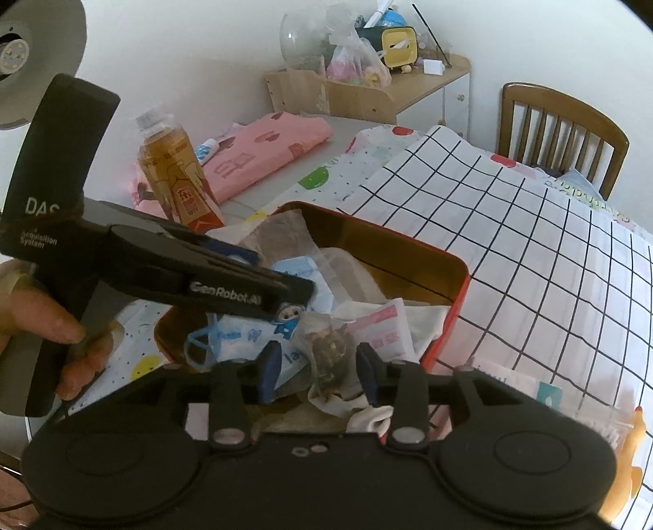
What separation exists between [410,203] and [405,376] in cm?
30.2

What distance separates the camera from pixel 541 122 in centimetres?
69.2

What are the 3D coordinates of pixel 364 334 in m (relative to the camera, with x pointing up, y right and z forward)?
(-0.033, 0.027, 0.174)

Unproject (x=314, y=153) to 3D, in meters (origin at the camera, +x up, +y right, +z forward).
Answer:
(0.207, -0.008, 0.475)

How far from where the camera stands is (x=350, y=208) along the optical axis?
1.170ft

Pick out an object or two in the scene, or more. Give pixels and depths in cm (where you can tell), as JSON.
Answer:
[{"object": "blue cartoon face mask", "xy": [245, 338]}, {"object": "tea bottle", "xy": [175, 175], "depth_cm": 30.0}, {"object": "red tin", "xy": [457, 260], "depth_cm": 20.8}, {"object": "pink label", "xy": [388, 326], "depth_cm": 17.4}, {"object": "yellow toy", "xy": [629, 461]}]

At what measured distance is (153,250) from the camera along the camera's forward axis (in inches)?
4.33

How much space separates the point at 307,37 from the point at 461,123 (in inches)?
23.84

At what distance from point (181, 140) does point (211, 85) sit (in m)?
0.398

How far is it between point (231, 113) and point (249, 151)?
231mm

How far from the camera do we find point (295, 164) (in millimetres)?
461

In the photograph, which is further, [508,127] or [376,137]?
[508,127]

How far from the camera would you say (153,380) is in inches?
3.03

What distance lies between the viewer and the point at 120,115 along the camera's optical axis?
44.4 cm

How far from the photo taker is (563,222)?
0.942 ft

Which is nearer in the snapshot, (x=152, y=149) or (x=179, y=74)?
(x=152, y=149)

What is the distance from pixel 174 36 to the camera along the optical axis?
1.401ft

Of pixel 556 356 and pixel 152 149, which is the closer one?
pixel 556 356
